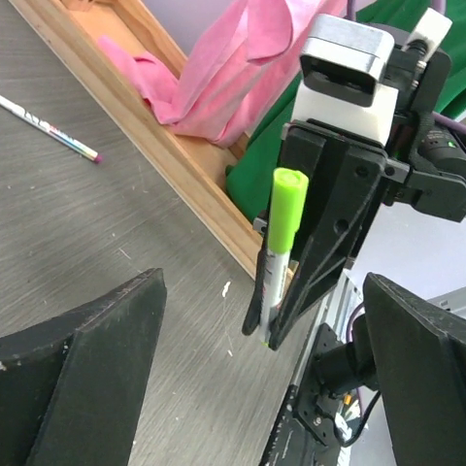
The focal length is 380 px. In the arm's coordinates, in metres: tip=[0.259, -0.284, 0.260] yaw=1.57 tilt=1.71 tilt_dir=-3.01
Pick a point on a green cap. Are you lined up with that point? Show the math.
Green cap: pixel (289, 191)
Where the gripper would land, going straight down: (15, 453)
Error right in the image ≈ -0.016 m (as if seen from straight overhead; perspective puts the point's pixel right of the landing spot)
Error up in the image ≈ 0.012 m
Image right, in the arm's axes = (cos(yaw), sin(yaw)) = (cos(1.57), sin(1.57)) = (0.001, 1.000)
Image up, in the arm's axes = (-sin(yaw), cos(yaw)) = (-1.000, 0.001)
Move = error right * image right + error up * image up = -0.016 * (0.001, 1.000) + 0.012 * (-1.000, 0.001) = (-0.012, -0.016) m
Goal = tip + move = (0.259, -0.284) + (-0.012, -0.016) = (0.247, -0.300) m
Length of the move = sqrt((-0.012)^2 + (-0.016)^2) = 0.02000 m
Lined up (within 0.02 m)? 0.02000 >= 0.02, so no
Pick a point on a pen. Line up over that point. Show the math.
Pen: pixel (17, 111)
Where the gripper would land, going straight down: (15, 453)
Error right in the image ≈ -0.157 m
Error up in the image ≈ 0.291 m
Image right, in the arm's axes = (cos(yaw), sin(yaw)) = (cos(1.57), sin(1.57)) = (0.001, 1.000)
Image up, in the arm's axes = (-sin(yaw), cos(yaw)) = (-1.000, 0.001)
Move = error right * image right + error up * image up = -0.157 * (0.001, 1.000) + 0.291 * (-1.000, 0.001) = (-0.291, -0.157) m
Goal = tip + move = (0.259, -0.284) + (-0.291, -0.157) = (-0.032, -0.441) m
Length of the move = sqrt((-0.291)^2 + (-0.157)^2) = 0.331 m
Lined up already (within 0.02 m)? 0.331 >= 0.02, so no
